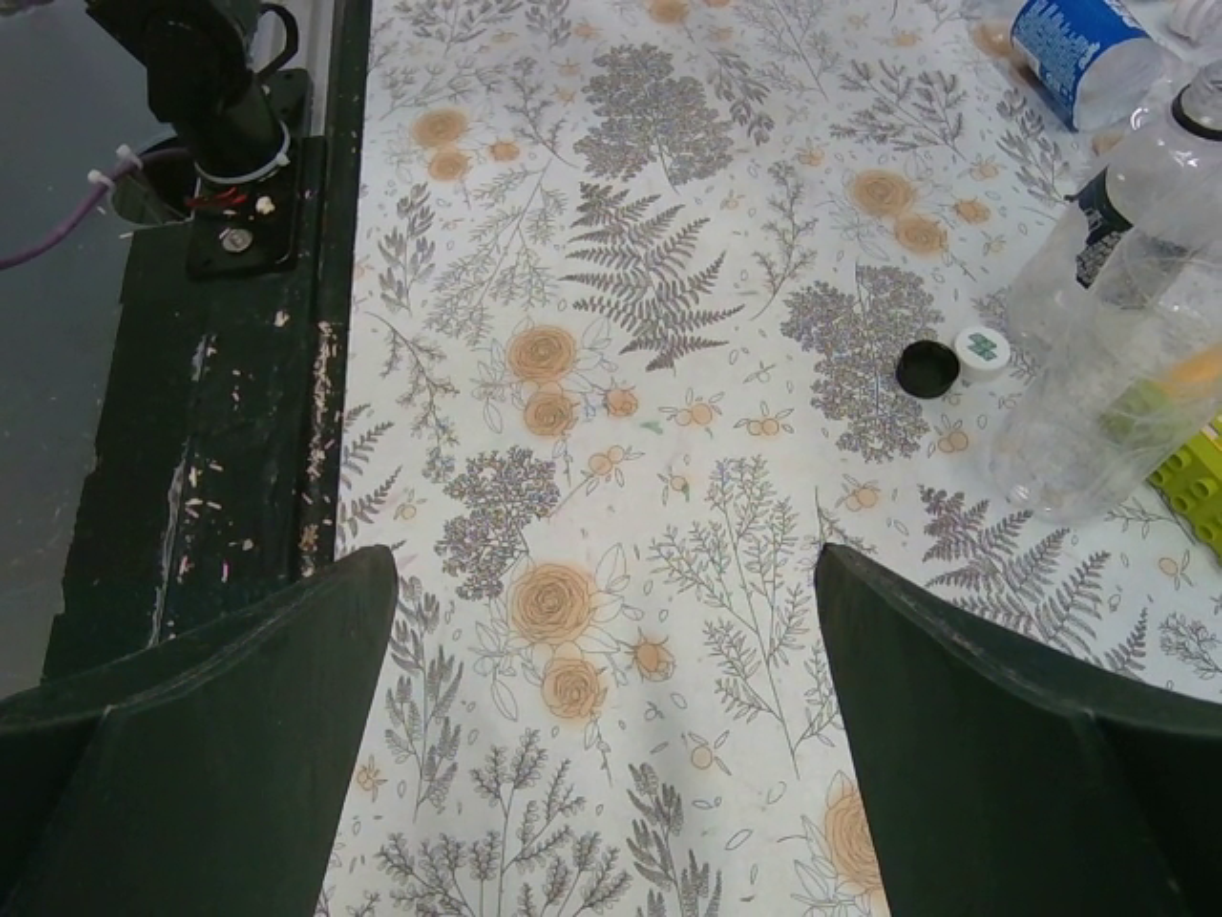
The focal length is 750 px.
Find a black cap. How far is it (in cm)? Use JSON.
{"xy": [927, 371], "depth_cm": 39.8}
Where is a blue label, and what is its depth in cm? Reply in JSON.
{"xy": [1062, 37], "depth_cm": 45.3}
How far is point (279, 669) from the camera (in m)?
0.098
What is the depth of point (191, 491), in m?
0.405
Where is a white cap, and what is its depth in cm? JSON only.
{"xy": [982, 352], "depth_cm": 39.4}
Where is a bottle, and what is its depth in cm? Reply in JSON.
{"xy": [1165, 161], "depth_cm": 29.4}
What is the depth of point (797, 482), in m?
0.380
